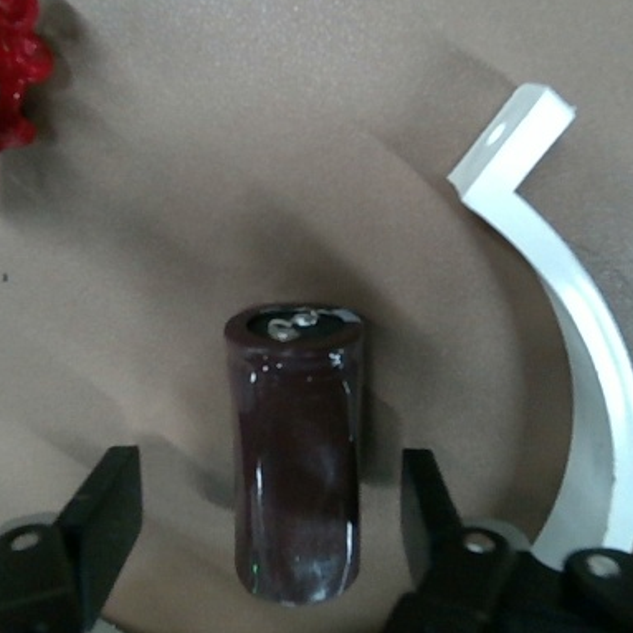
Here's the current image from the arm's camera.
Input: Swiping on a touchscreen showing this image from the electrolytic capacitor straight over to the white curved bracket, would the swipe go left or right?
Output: right
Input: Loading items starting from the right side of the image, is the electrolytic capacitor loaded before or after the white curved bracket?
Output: after
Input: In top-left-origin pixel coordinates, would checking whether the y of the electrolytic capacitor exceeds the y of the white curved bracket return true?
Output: yes
